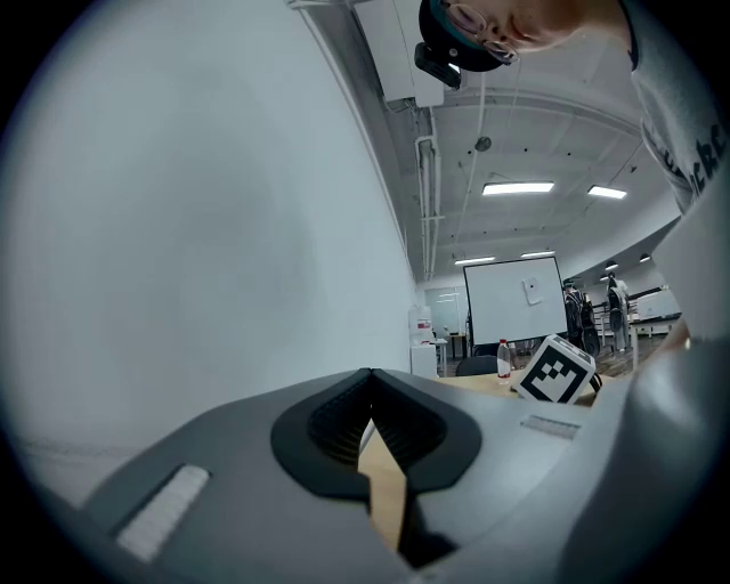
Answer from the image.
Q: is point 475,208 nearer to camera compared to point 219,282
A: No.
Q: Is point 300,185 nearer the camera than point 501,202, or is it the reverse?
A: Point 300,185.
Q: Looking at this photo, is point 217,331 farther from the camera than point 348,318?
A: No.
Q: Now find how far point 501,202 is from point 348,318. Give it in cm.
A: Approximately 438.2 cm.
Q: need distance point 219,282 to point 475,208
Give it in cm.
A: Approximately 440.8 cm.
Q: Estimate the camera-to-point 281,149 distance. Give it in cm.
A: Approximately 23.9 cm.
